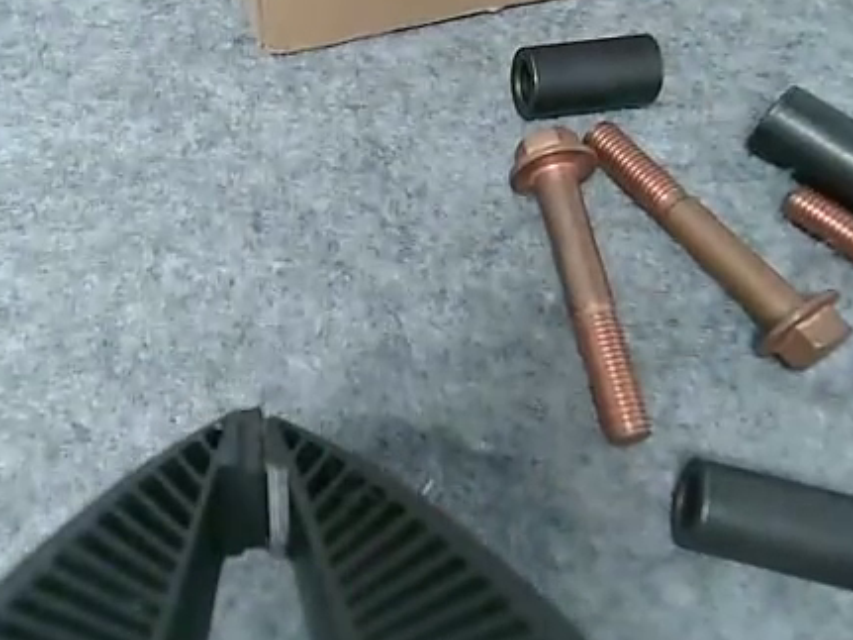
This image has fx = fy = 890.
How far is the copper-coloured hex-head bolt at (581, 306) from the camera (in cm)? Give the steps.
Actual size ≈ 7.2 cm
Edges: (544, 132), (609, 438)
Apparent size = √((609 − 544)² + (438 − 132)²) = 313 px
Distance = focal length × actual size / apparent size = 890 × 7.2 / 313 = 20.5 cm
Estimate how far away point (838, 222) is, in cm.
21.1
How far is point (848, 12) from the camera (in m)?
0.257
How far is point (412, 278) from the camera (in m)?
0.210
